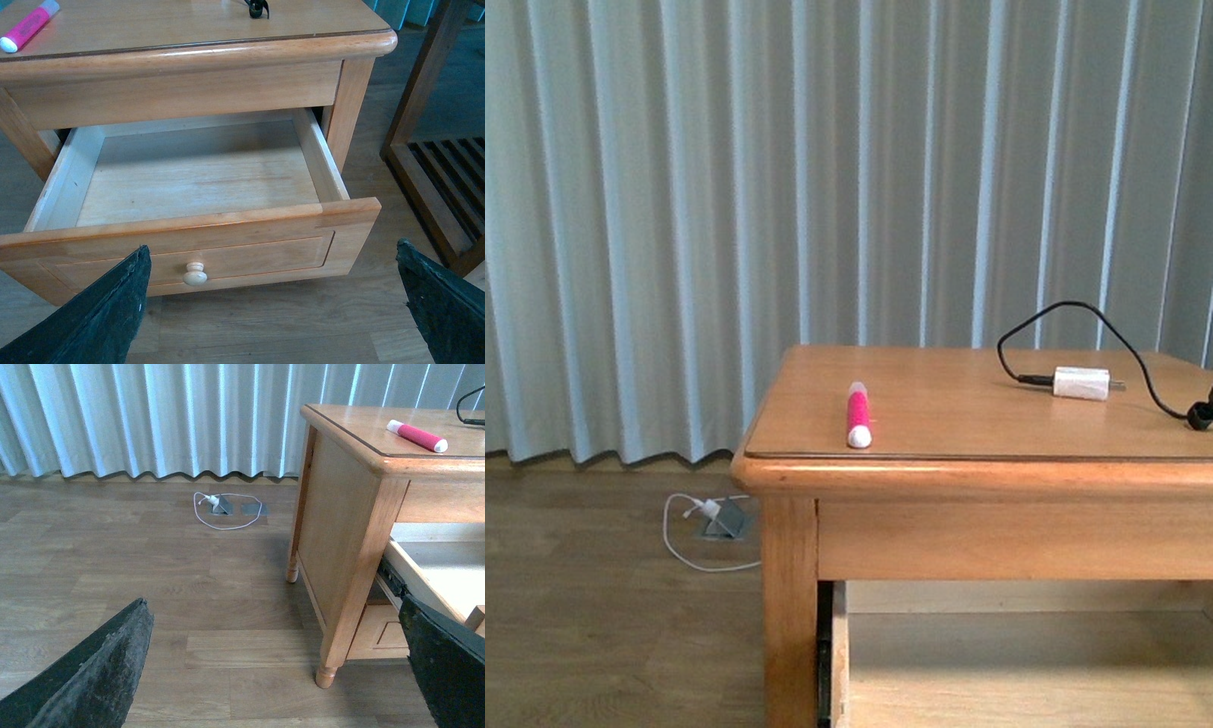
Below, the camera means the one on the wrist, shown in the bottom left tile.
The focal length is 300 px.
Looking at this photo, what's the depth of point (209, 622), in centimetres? 80.4 cm.
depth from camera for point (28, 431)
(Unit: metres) 1.396 m.
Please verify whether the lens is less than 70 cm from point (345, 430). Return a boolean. True
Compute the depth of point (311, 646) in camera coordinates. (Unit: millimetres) 750 mm.
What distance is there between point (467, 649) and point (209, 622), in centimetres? 76.3 cm.
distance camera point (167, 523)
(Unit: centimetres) 122.7 cm.
